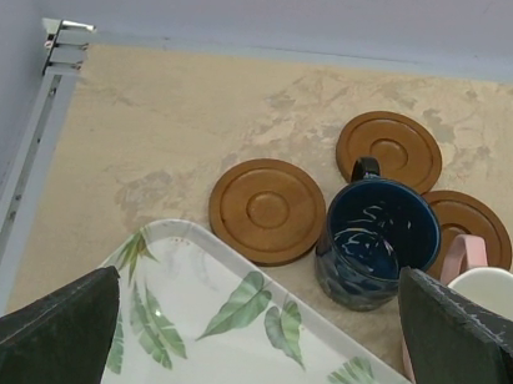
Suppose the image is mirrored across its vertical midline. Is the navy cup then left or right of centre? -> left
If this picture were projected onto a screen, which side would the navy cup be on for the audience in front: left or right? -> right
